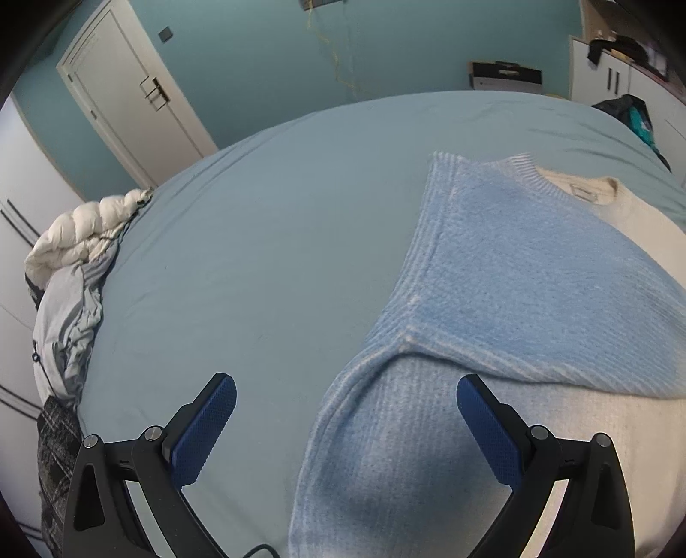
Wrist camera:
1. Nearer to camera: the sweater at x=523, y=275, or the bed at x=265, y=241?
sweater
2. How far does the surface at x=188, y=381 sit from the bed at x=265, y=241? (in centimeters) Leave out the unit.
22.6
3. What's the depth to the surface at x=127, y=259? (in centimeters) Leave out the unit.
53.8
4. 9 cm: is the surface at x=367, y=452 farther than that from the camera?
yes
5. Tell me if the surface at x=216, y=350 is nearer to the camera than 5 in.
no
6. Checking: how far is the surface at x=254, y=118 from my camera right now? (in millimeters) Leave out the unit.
1316
